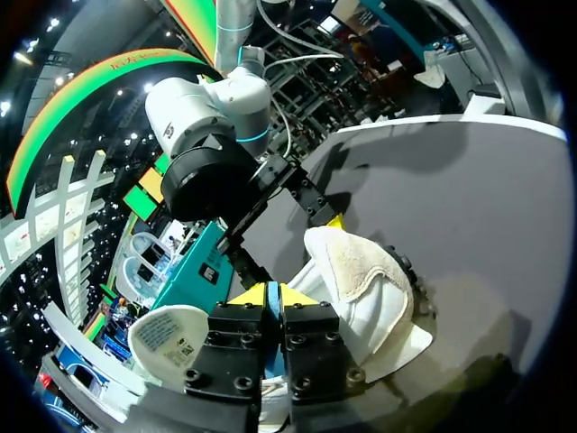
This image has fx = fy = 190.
What's the depth to the spot at pixel (325, 320) in millimeters? A rough figure will do.
Answer: 73 millimeters
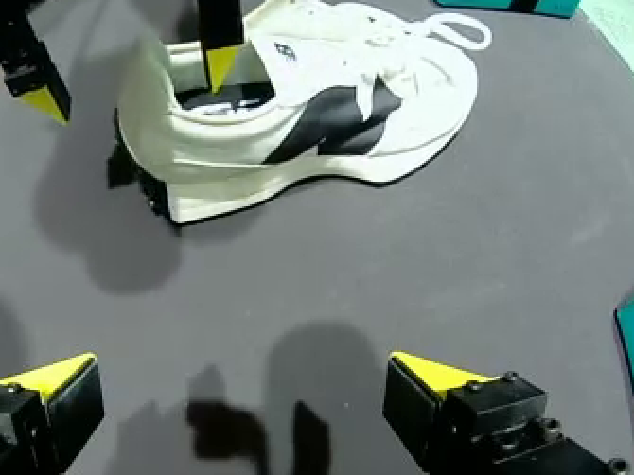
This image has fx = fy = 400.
What's the depth to the spot at pixel (559, 53) in millimeters? A rough figure will do.
Answer: 438 millimeters
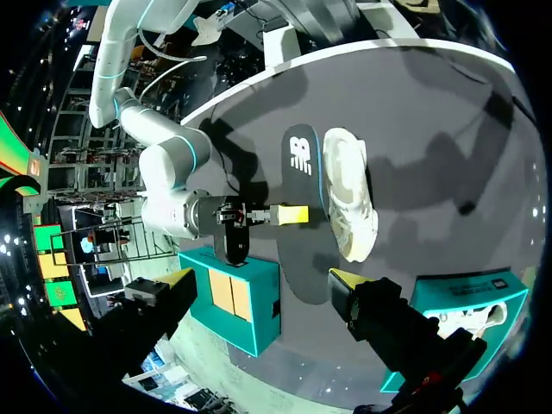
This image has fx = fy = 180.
What's the depth to the spot at pixel (187, 145) in millimeters? A rough figure will do.
Answer: 344 millimeters
